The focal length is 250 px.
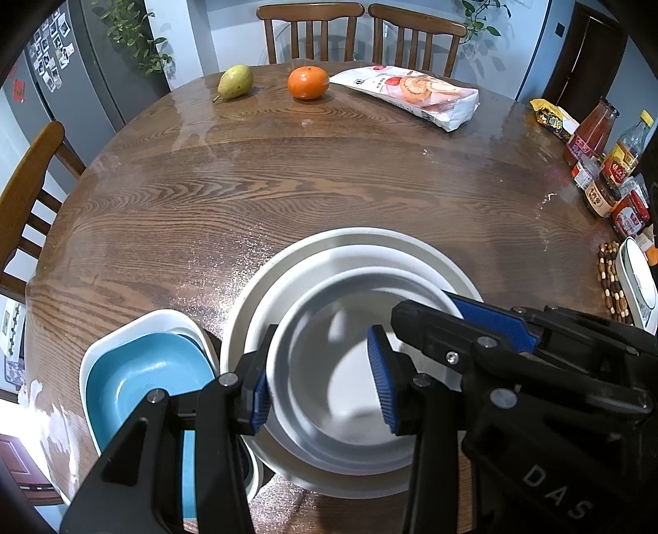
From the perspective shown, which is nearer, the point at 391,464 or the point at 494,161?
the point at 391,464

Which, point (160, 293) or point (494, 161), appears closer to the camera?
point (160, 293)

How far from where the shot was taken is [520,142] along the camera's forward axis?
0.308 meters

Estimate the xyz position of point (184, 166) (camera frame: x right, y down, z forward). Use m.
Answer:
(-0.178, -0.125, 0.254)

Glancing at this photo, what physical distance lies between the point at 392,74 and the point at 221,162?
306mm

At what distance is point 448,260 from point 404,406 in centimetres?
9.2

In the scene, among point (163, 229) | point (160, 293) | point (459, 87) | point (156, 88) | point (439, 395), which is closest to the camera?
point (439, 395)

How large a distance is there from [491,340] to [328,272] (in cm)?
8.5

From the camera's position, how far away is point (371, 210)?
221 mm

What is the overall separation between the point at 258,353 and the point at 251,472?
91mm

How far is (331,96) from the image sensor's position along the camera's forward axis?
32.5 centimetres

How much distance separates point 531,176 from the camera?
0.869ft

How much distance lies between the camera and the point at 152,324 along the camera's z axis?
139 mm

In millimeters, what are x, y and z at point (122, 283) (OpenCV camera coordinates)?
(-203, 15, 184)

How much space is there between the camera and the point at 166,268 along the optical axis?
0.630ft

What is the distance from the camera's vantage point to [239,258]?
19.7 centimetres

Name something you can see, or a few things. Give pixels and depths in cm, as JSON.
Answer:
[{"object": "snack bag", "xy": [411, 97], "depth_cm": 27.0}, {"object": "larger white bowl", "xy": [313, 271], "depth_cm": 12.8}, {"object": "round wooden table", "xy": [288, 172], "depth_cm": 24.2}, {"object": "pear", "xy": [235, 81], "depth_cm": 29.7}, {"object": "wide white plate", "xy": [411, 242], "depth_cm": 13.7}, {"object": "white square dish", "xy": [166, 320], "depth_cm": 14.2}]

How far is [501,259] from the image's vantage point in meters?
0.201
